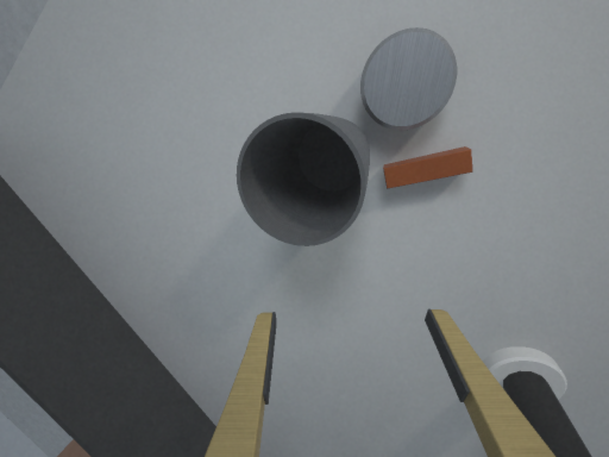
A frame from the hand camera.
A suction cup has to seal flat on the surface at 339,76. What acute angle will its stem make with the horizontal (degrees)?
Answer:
90°
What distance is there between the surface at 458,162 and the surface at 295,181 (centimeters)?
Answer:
17.0 centimeters
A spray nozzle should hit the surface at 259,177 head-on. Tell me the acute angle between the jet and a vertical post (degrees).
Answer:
89°
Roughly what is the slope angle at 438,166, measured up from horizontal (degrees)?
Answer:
0°
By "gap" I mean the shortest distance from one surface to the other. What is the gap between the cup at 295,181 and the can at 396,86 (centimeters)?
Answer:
1.6 centimeters
